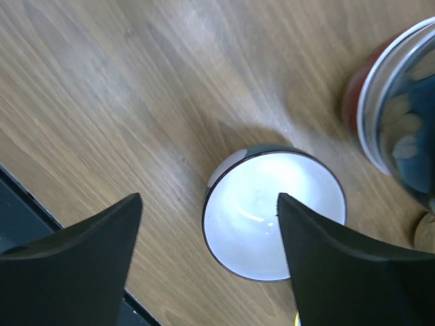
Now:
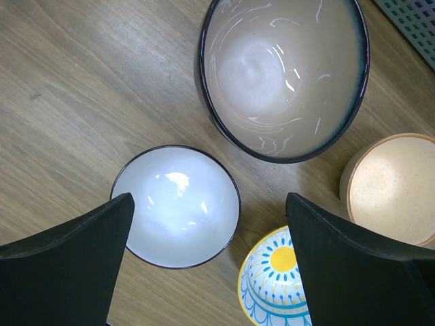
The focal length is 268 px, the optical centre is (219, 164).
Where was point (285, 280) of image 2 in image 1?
hidden
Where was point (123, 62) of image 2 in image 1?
[249, 27]
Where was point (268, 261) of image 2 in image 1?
hidden
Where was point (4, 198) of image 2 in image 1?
[59, 144]
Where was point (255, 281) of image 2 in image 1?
hidden
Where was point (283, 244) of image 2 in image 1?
hidden
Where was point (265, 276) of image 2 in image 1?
hidden
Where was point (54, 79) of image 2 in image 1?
[161, 21]
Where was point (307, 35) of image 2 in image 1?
out of view
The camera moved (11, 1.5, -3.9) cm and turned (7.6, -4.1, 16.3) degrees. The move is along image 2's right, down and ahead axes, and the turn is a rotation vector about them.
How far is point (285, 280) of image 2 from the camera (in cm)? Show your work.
Match in image 1: hidden, so can't triangulate
Estimated depth ~ 30.7 cm
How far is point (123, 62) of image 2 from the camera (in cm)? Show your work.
Match in image 1: (249, 27)
Lens distortion: small
Corrected for the turn = (249, 27) rotated by (-7.6, 4.1, -16.3) degrees = (233, 63)
Shift in x = 233 - 123 = 110 px
Pixels from centre = 233 - 219 = 14 px
Depth = (focal length * move right - pixels from centre * move ahead) / shift = (268 * 11 - 14 * (-3.9)) / 110 = (2948 - (-54.6)) / 110 = 3002.6 / 110 = 27.3 cm
